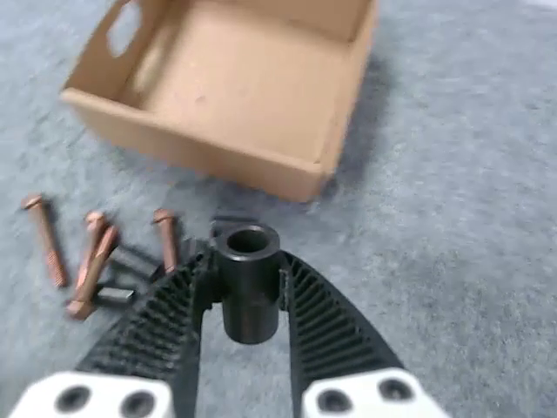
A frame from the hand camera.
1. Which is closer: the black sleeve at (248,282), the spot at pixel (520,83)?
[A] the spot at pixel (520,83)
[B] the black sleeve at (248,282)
B
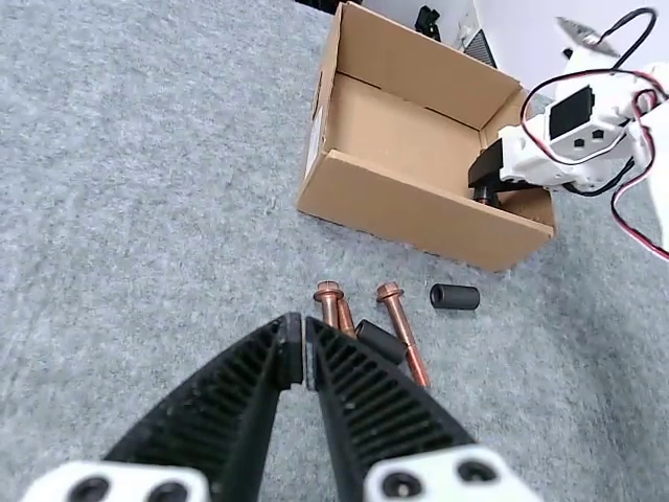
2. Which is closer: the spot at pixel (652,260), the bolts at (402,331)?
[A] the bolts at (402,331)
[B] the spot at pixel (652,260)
A
